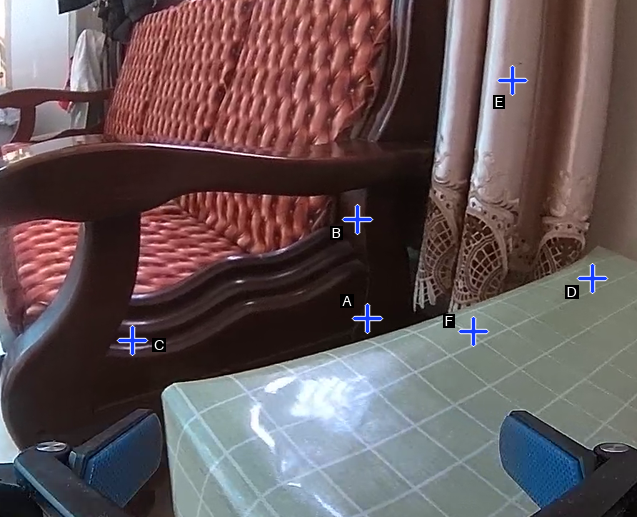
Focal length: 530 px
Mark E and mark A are 40.5 cm apart.
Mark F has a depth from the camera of 38.8 cm.
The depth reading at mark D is 50.4 cm.
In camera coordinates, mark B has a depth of 75.3 cm.
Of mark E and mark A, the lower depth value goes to mark E.
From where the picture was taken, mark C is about 59.4 cm away.
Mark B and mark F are 38.6 cm apart.
